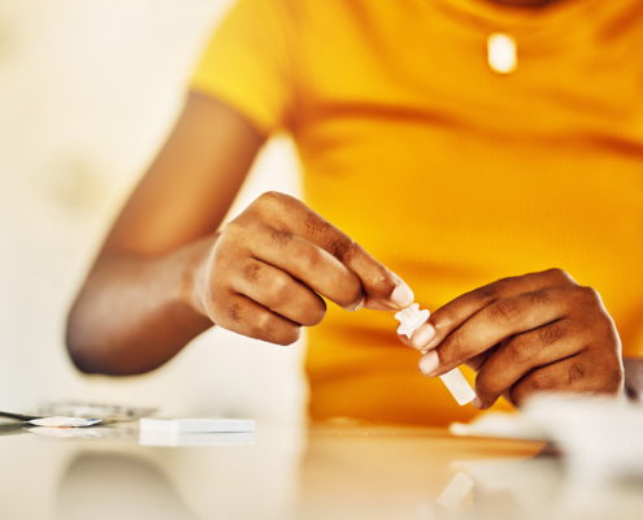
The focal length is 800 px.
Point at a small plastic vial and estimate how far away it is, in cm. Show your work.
Position in the image: (447, 378)
Endpoints: (404, 310), (469, 402)
Size in the image = √((469 - 404)² + (402 - 310)²) = 113 px
Physical size ≈ 5.3 cm
Distance from the camera = focal length × physical size / size in the image = 800 × 5.3 / 113 = 37.5 cm
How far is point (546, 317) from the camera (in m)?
0.394
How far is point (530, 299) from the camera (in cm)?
39.2
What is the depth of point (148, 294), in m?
0.505
